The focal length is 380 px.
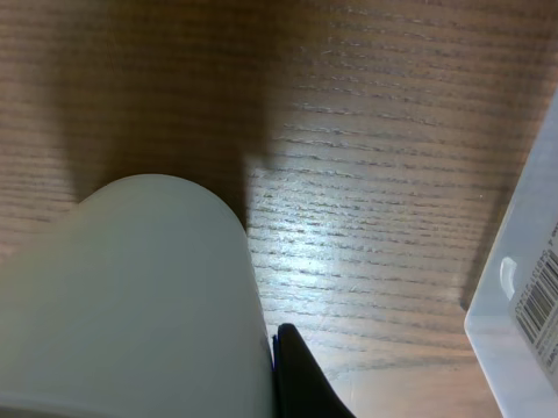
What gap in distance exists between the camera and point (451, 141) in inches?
4.44

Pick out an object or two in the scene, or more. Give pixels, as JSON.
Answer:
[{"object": "white cup", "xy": [93, 303]}]

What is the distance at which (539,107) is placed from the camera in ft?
0.36

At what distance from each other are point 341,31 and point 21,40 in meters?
0.08

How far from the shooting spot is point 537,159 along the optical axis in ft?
0.38

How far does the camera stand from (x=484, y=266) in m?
0.14

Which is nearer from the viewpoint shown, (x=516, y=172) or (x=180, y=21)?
(x=180, y=21)

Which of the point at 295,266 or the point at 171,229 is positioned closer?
the point at 171,229

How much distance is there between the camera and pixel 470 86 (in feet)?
0.34

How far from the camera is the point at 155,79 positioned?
0.10 m

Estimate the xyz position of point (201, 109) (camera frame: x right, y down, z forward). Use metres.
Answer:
(-0.022, -0.028, 0.104)

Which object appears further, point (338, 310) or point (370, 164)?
point (338, 310)

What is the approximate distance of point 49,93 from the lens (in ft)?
0.33

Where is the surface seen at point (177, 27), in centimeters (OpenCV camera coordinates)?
(-2.5, -4.5, 9.3)

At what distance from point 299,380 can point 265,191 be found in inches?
2.57

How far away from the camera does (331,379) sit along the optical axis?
0.17m

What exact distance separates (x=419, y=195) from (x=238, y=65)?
6.9 cm
